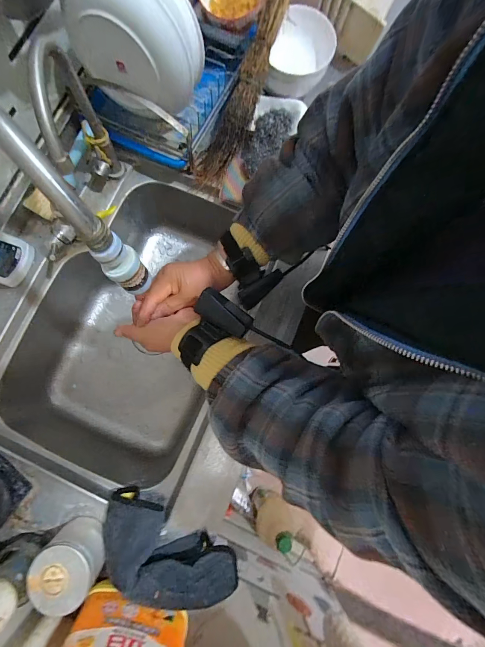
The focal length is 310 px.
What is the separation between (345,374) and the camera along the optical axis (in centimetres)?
34.2

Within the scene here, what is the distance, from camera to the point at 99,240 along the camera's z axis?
285mm

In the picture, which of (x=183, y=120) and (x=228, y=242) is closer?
(x=228, y=242)

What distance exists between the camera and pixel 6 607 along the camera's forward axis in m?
0.346

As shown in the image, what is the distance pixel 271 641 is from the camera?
63.1cm

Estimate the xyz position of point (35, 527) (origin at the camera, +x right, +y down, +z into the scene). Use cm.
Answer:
(-34.0, 33.0, 46.5)

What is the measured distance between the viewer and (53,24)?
0.429 meters

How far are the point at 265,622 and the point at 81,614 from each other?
45.8 centimetres

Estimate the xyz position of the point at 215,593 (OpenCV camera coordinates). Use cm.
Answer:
(-4.7, 39.7, 46.7)

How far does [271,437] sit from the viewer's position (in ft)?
0.971

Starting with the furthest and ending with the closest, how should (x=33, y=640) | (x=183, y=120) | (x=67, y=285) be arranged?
(x=67, y=285)
(x=183, y=120)
(x=33, y=640)

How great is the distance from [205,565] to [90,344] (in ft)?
1.660

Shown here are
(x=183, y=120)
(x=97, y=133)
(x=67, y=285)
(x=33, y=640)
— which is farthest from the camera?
(x=67, y=285)

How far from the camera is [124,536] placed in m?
0.449

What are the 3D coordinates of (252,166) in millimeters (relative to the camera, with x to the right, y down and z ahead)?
(12, -300, 581)

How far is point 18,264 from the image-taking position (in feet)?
1.595

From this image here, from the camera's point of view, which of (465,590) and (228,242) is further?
(228,242)

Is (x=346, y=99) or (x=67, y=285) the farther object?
(x=67, y=285)

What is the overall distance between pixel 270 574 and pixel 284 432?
0.825m

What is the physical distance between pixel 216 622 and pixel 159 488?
320 millimetres

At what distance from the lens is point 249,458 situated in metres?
0.344

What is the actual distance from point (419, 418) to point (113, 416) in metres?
0.662

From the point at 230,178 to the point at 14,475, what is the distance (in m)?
0.647
